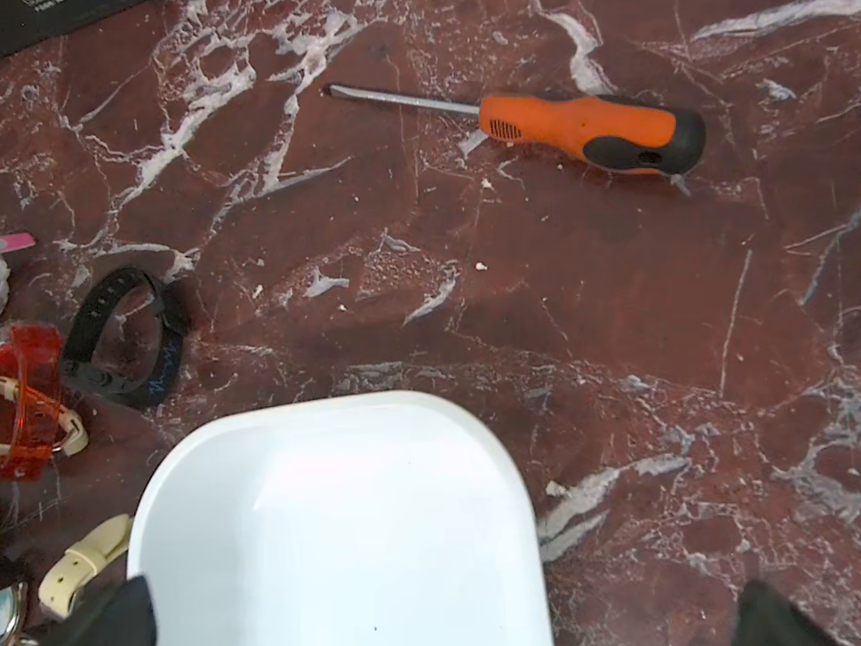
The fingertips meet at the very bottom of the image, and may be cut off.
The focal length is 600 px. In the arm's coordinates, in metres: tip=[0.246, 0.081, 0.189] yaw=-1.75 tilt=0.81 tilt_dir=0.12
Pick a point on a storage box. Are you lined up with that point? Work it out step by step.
Storage box: pixel (351, 577)
Where the gripper would land if it went straight down: (552, 522)
Error right in the image ≈ -0.090 m
Error up in the image ≈ -0.024 m
Image right, in the arm's axes = (cos(yaw), sin(yaw)) = (cos(-1.75), sin(-1.75)) = (-0.178, -0.984)
Image up, in the arm's axes = (-sin(yaw), cos(yaw)) = (0.984, -0.178)
Move = error right × image right + error up × image up = -0.090 × (-0.178, -0.984) + (-0.024) × (0.984, -0.178) = (-0.008, 0.093) m
Target = tip + move = (0.246, 0.081) + (-0.008, 0.093) = (0.238, 0.174) m
Length of the move = √((-0.008)² + 0.093²) = 0.093 m
Lined up (within 0.02 m)? 0.093 ≥ 0.02, so no
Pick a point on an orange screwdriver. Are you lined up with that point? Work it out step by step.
Orange screwdriver: pixel (587, 129)
Where the gripper would land if it went straight down: (552, 522)
Error right in the image ≈ 0.027 m
Error up in the image ≈ 0.154 m
Image right, in the arm's axes = (cos(yaw), sin(yaw)) = (cos(-1.75), sin(-1.75)) = (-0.178, -0.984)
Image up, in the arm's axes = (-sin(yaw), cos(yaw)) = (0.984, -0.178)
Move = error right × image right + error up × image up = 0.027 × (-0.178, -0.984) + 0.154 × (0.984, -0.178) = (0.147, -0.054) m
Target = tip + move = (0.246, 0.081) + (0.147, -0.054) = (0.393, 0.027) m
Length of the move = √(0.147² + (-0.054)²) = 0.157 m
Lined up (within 0.02 m)? 0.157 ≥ 0.02, so no
